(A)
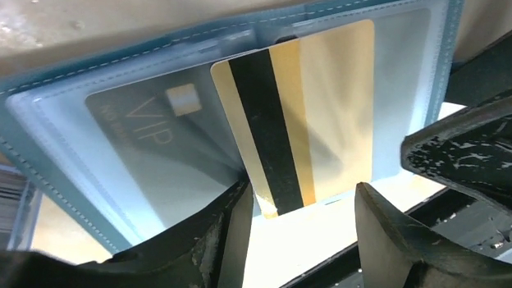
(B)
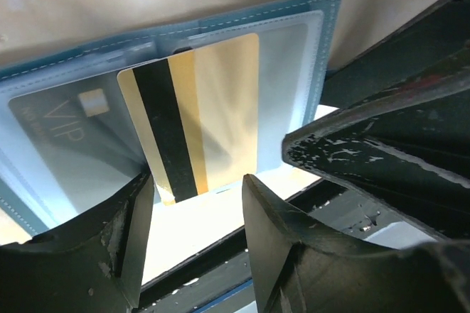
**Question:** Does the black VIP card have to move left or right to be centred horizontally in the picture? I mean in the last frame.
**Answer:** Right.

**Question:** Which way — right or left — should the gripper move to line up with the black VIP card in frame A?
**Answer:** Left.

